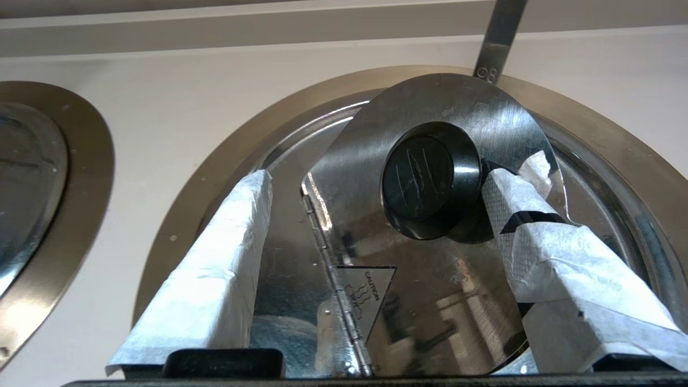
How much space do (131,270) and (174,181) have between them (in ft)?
0.201

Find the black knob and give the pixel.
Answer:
(429,180)

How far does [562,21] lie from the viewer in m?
0.252

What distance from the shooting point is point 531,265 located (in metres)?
0.084

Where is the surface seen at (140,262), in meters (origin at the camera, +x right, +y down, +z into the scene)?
(-0.117, 0.039, 0.196)

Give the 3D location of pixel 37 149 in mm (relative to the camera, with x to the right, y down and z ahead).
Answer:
(-220, -32, 245)

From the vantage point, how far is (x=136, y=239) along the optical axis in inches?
8.02

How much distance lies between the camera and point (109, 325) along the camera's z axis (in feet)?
0.580

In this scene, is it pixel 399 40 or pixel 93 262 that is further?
pixel 399 40

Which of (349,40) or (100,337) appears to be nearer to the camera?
(100,337)

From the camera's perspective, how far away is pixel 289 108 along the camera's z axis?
0.240 meters

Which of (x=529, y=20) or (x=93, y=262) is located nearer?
(x=93, y=262)

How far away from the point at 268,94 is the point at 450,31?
148mm

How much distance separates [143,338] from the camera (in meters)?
0.062

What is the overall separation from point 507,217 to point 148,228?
0.198m

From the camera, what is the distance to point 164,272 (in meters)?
0.179

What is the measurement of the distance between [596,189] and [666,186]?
0.033 m

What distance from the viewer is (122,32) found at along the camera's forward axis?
308 mm
